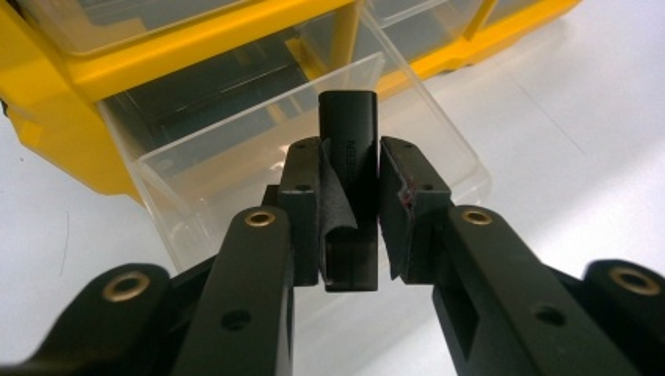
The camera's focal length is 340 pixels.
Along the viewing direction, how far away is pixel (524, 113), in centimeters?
~27.8 cm
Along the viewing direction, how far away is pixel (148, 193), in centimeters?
~11.9 cm
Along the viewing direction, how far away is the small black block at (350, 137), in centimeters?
~9.7 cm
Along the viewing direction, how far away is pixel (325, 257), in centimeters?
~9.2 cm
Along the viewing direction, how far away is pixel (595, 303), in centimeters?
~6.2 cm
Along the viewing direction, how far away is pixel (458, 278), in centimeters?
~7.5 cm
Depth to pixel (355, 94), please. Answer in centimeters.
~9.6 cm
